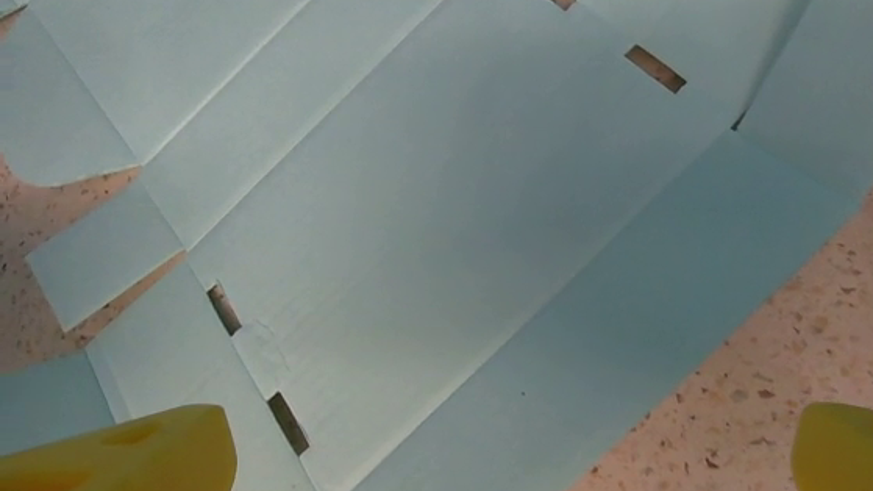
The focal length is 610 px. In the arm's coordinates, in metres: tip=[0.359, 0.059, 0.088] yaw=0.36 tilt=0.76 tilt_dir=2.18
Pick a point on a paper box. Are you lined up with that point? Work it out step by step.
Paper box: pixel (470, 240)
Spot straight below the gripper: (577, 411)
Offset right in the picture ≈ -0.029 m
Offset up in the picture ≈ 0.050 m
Picture right, in the arm's axes = (cos(yaw), sin(yaw)) = (cos(0.36), sin(0.36)) = (0.936, 0.352)
Picture up, in the arm's axes = (-sin(yaw), cos(yaw)) = (-0.352, 0.936)
Move = offset right × picture right + offset up × picture up = -0.029 × (0.936, 0.352) + 0.050 × (-0.352, 0.936) = (-0.045, 0.037) m
Target = tip + move = (0.359, 0.059) + (-0.045, 0.037) = (0.314, 0.096) m
Distance to move = √((-0.045)² + 0.037²) = 0.058 m
Lined up (within 0.02 m)? 0.058 ≥ 0.02, so no
